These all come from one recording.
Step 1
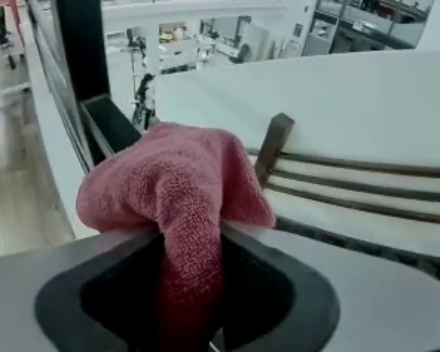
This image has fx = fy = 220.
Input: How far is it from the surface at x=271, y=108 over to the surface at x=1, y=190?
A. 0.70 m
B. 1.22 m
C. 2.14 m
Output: C.
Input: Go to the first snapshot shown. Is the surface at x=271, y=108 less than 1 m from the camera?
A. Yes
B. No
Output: B.
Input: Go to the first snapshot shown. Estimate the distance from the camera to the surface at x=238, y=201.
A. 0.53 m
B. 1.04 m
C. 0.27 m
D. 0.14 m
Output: D.
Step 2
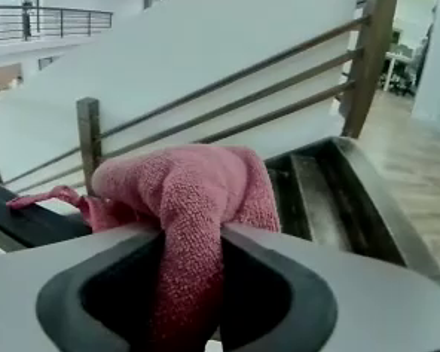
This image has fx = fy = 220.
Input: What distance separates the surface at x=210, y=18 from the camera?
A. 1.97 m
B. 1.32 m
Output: B.
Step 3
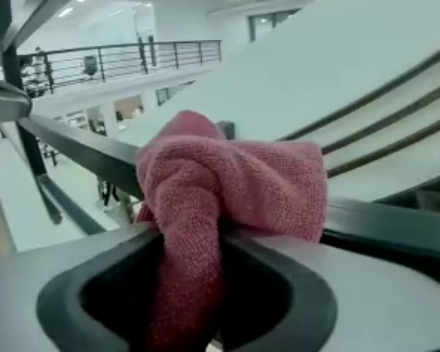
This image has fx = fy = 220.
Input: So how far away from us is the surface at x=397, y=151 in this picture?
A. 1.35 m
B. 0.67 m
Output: A.
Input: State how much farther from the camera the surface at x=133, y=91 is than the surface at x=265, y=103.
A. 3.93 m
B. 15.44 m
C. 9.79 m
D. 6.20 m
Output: A.
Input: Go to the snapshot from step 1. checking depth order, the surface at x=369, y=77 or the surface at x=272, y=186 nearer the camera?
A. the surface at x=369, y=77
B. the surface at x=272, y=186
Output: A.
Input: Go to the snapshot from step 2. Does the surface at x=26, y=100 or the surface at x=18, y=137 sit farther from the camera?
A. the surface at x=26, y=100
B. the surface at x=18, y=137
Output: B.
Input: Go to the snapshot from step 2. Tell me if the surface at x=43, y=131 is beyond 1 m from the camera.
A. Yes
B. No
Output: A.
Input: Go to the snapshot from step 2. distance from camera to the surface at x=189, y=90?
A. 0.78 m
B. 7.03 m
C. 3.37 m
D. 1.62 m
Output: D.
